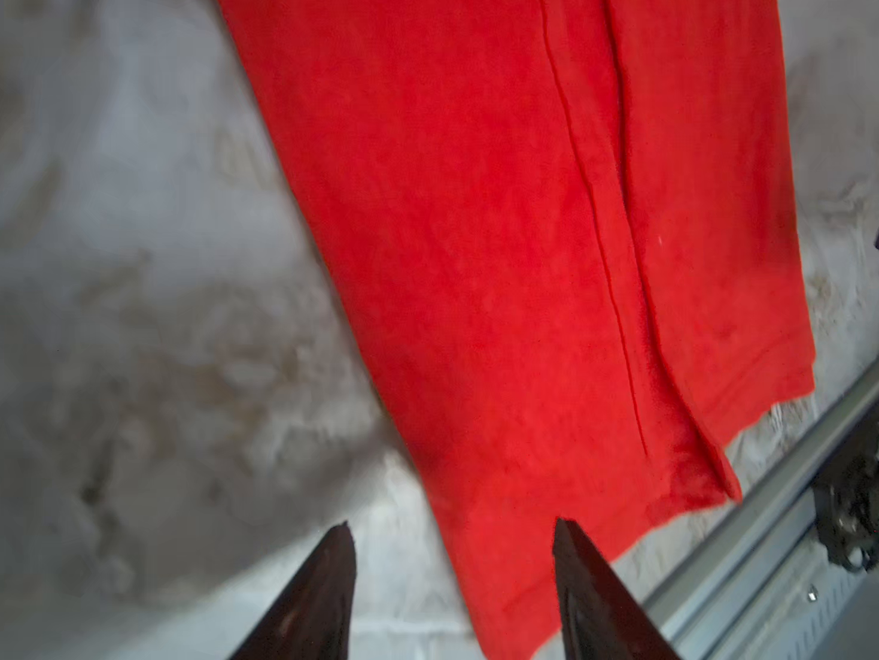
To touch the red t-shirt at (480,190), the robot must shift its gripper 0.01 m right, 0.06 m up and 0.07 m forward.
